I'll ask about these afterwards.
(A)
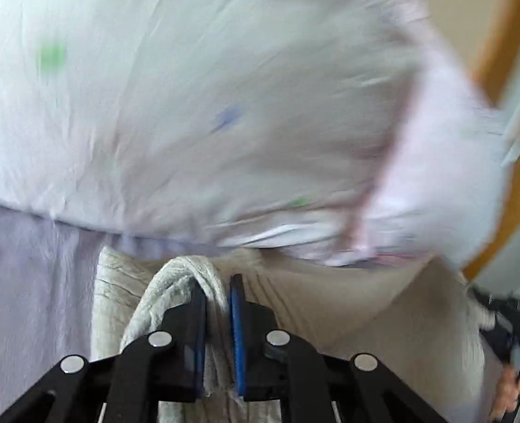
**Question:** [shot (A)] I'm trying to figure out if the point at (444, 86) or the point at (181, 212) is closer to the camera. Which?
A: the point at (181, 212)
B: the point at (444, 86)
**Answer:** A

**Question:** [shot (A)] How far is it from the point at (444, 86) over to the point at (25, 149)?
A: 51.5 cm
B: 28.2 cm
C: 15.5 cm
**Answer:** A

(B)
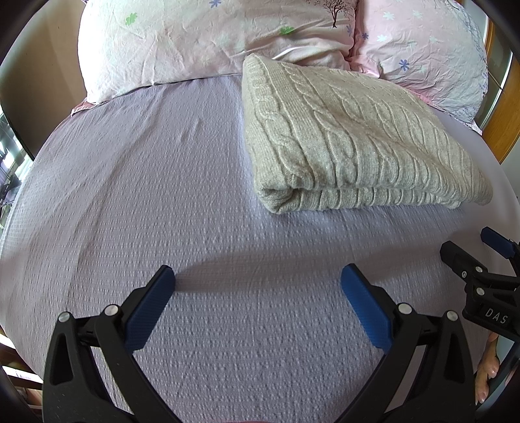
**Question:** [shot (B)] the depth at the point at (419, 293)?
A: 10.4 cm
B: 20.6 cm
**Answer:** A

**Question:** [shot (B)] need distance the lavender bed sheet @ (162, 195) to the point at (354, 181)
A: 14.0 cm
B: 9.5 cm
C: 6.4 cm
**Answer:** A

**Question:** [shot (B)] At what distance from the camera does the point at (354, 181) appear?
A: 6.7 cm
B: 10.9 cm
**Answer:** B

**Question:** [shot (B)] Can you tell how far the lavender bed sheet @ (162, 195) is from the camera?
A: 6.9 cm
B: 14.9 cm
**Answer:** B

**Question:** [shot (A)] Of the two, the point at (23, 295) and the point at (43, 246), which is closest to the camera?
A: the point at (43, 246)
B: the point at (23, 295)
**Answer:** B

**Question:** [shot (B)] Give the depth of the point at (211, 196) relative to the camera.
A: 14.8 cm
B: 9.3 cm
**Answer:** A

